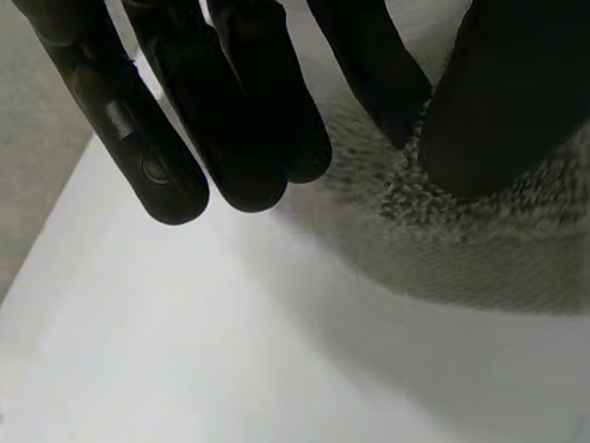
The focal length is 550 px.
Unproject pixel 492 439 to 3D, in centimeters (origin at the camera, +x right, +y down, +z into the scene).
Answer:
(5.1, 5.6, 14.0)

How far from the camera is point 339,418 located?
7.12 inches

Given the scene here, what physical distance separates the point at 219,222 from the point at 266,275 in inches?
2.51

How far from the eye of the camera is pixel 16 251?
57.1 cm

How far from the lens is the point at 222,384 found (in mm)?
239

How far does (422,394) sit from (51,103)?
50.7 centimetres

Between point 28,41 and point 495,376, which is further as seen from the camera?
point 28,41

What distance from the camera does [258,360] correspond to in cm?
22.6

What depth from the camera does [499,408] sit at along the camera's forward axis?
0.141 m

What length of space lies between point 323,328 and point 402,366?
0.042m

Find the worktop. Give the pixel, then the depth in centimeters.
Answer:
[285, 408], 20.3 centimeters

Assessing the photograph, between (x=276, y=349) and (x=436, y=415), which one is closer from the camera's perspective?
(x=436, y=415)

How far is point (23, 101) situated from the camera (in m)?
0.535

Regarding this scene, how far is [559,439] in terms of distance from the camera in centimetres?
12.8

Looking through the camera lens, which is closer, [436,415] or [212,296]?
[436,415]

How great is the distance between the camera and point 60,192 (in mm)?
576

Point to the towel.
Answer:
[524,240]

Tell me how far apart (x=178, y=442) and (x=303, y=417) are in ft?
0.265

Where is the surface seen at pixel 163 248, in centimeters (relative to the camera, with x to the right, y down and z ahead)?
(-7.9, 1.6, 33.5)
